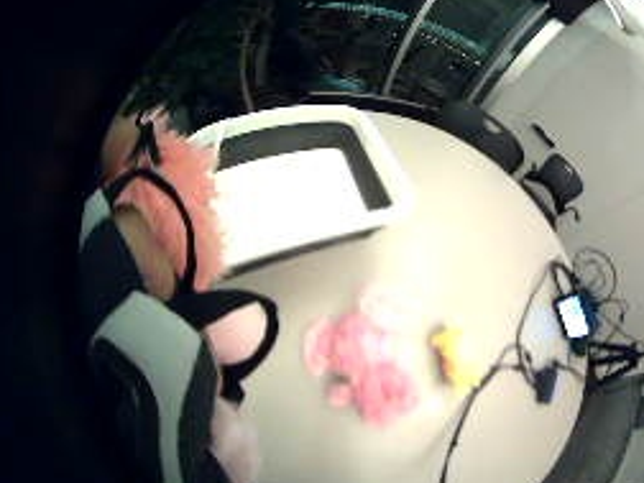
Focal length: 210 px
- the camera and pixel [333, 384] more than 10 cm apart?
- yes
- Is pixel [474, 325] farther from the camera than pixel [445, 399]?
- yes
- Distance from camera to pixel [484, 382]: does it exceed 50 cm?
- no
